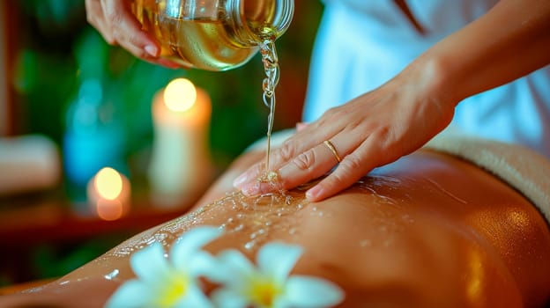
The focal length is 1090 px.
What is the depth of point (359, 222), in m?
0.72
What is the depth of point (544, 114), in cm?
98.6
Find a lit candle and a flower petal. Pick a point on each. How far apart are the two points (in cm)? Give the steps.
Lit candle: pixel (180, 143), depth ≈ 147.8 cm
Flower petal: pixel (191, 244), depth ≈ 62.3 cm
Offset in the image plane ≈ 10.4 cm
Depth offset = 147.8 − 62.3 = 85.5 cm
Straight-line distance = √(offset in the image plane² + depth offset²) = √(10.4² + 85.5²) = 86.1 cm
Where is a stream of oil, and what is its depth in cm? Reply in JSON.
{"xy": [269, 96], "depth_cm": 85.7}
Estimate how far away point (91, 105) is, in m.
1.49
